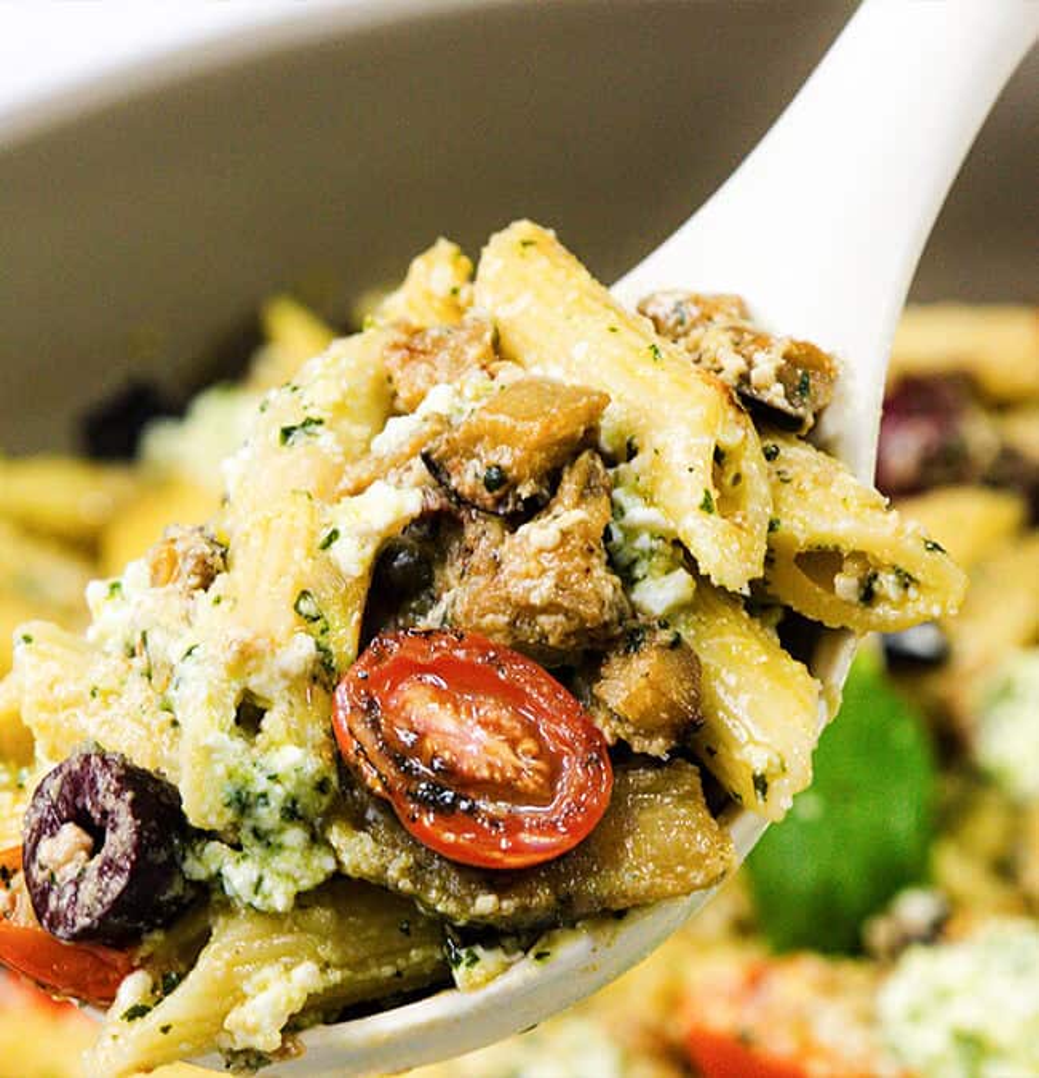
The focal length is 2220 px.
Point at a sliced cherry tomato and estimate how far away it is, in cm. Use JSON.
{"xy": [473, 746], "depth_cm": 21.1}
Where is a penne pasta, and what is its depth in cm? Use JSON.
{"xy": [641, 398], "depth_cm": 23.3}
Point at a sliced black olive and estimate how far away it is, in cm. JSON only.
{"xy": [104, 850], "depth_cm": 21.3}
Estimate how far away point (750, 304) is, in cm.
26.7
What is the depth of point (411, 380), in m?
0.24
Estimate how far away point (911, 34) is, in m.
0.27
